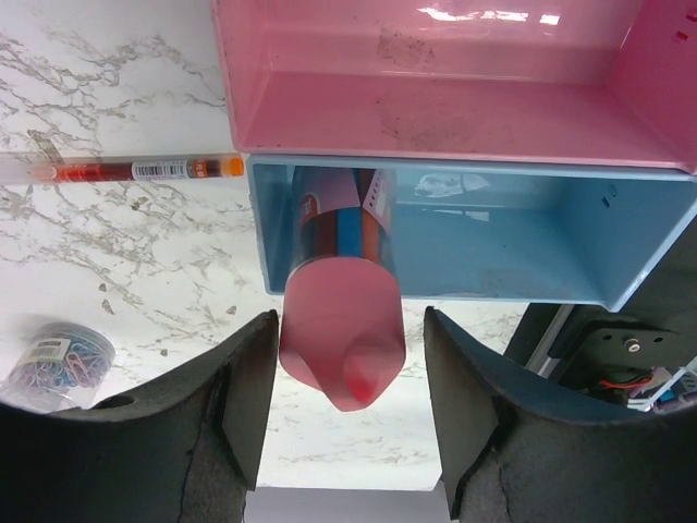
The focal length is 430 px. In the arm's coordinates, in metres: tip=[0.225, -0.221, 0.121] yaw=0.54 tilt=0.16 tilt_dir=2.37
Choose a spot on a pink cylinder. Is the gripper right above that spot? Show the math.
Pink cylinder: pixel (341, 327)
Where the gripper would land: (350, 316)
Offset right in the image ≈ -0.002 m
Offset up in the image ≈ 0.014 m (measured parallel to the ground, though from here the point appears below the landing spot)
Image right, in the arm's axes = (cos(yaw), sin(yaw)) = (cos(0.54), sin(0.54)) = (0.858, 0.514)
Image up, in the arm's axes = (-sin(yaw), cos(yaw)) = (-0.514, 0.858)
Move = offset right * image right + offset up * image up = -0.002 * (0.858, 0.514) + 0.014 * (-0.514, 0.858) = (-0.009, 0.011) m
Goal = tip + move = (0.225, -0.221) + (-0.009, 0.011) = (0.216, -0.210) m
Length of the move = sqrt((-0.009)^2 + 0.011^2) = 0.014 m
Lined up (within 0.02 m)? 0.014 < 0.02, so yes
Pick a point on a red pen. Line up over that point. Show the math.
Red pen: pixel (131, 169)
Where the gripper would land: (350, 316)
Offset right in the image ≈ -0.121 m
Offset up in the image ≈ 0.002 m
Image right, in the arm's axes = (cos(yaw), sin(yaw)) = (cos(0.54), sin(0.54)) = (0.858, 0.514)
Image up, in the arm's axes = (-sin(yaw), cos(yaw)) = (-0.514, 0.858)
Move = offset right * image right + offset up * image up = -0.121 * (0.858, 0.514) + 0.002 * (-0.514, 0.858) = (-0.105, -0.060) m
Goal = tip + move = (0.225, -0.221) + (-0.105, -0.060) = (0.120, -0.281) m
Length of the move = sqrt((-0.105)^2 + (-0.060)^2) = 0.121 m
Lined up before the move (within 0.02 m)? 0.121 >= 0.02, so no
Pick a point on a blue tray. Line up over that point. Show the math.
Blue tray: pixel (490, 240)
Where the gripper would land: (350, 316)
Offset right in the image ≈ 0.071 m
Offset up in the image ≈ -0.031 m (measured parallel to the ground, though from here the point appears above the landing spot)
Image right, in the arm's axes = (cos(yaw), sin(yaw)) = (cos(0.54), sin(0.54)) = (0.858, 0.514)
Image up, in the arm's axes = (-sin(yaw), cos(yaw)) = (-0.514, 0.858)
Move = offset right * image right + offset up * image up = 0.071 * (0.858, 0.514) + (-0.031) * (-0.514, 0.858) = (0.077, 0.010) m
Goal = tip + move = (0.225, -0.221) + (0.077, 0.010) = (0.302, -0.211) m
Length of the move = sqrt(0.077^2 + 0.010^2) = 0.078 m
Lined up before the move (within 0.02 m)? 0.078 >= 0.02, so no
